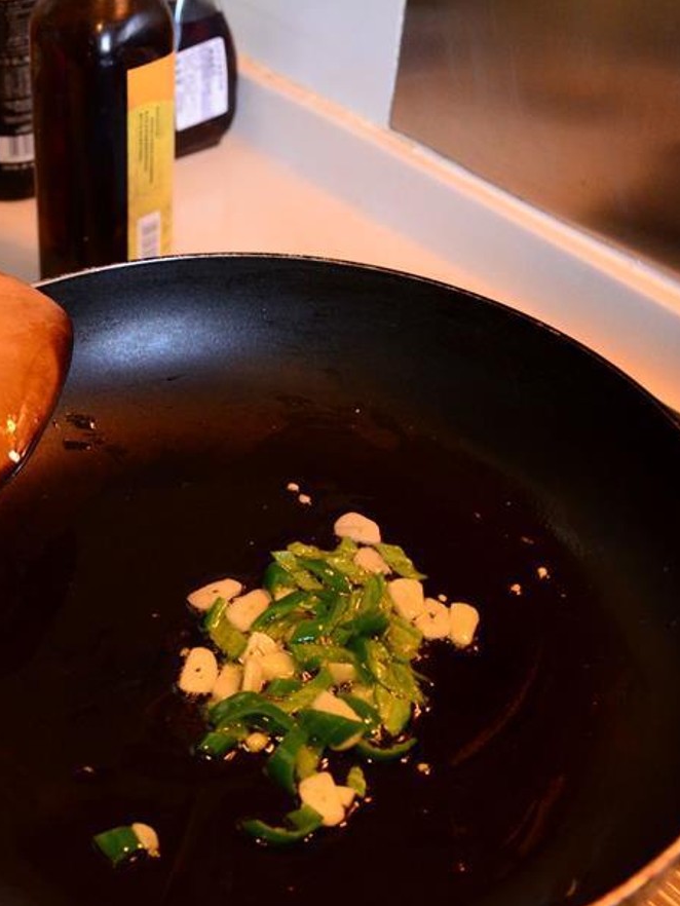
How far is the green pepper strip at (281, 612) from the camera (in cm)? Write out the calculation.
Opposite edges: (251, 629), (317, 601)
Actual span ≈ 3.8 cm
Apparent span = √((317 - 251)² + (629 - 601)²) = 72 px
Focal length ≈ 1310 px
Distance from the camera = focal length × actual span / apparent span = 1310 × 3.8 / 72 = 69.1 cm
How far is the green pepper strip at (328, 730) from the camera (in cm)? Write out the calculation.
Opposite edges: (297, 717), (362, 736)
Actual span ≈ 3.2 cm
Apparent span = √((362 - 297)² + (736 - 717)²) = 68 px
Distance from the camera = focal length × actual span / apparent span = 1310 × 3.2 / 68 = 61.6 cm
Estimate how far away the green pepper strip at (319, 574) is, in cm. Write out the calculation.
Opposite edges: (296, 564), (351, 566)
Actual span ≈ 3.0 cm
Apparent span = √((351 - 296)² + (566 - 564)²) = 55 px
Distance from the camera = focal length × actual span / apparent span = 1310 × 3.0 / 55 = 71.5 cm
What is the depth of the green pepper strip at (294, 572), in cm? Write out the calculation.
Opposite edges: (266, 584), (321, 584)
Actual span ≈ 3.0 cm
Apparent span = 321 - 266 = 55 px
Distance from the camera = focal length × actual span / apparent span = 1310 × 3.0 / 55 = 71.5 cm
